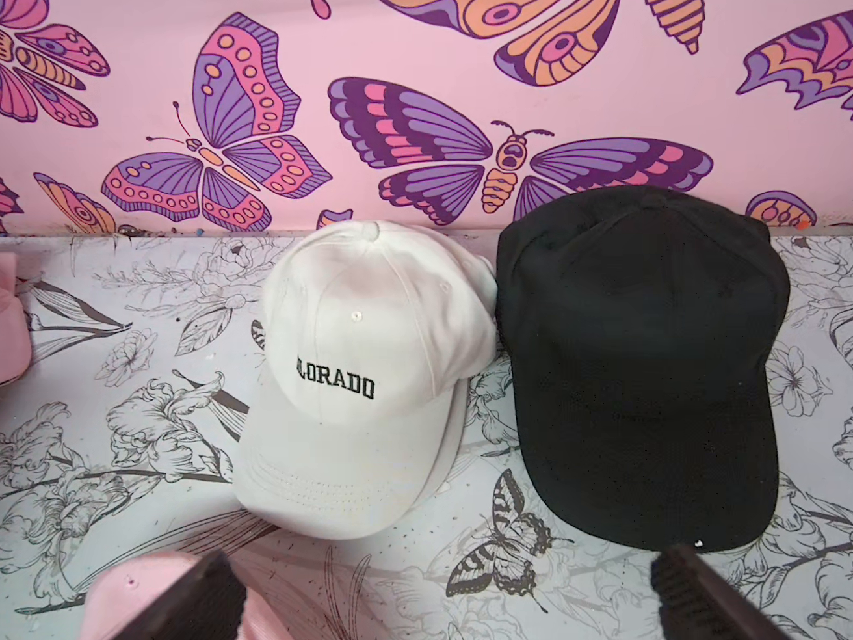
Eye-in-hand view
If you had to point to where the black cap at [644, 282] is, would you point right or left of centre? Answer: right
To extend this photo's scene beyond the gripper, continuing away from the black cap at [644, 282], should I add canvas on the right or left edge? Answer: left
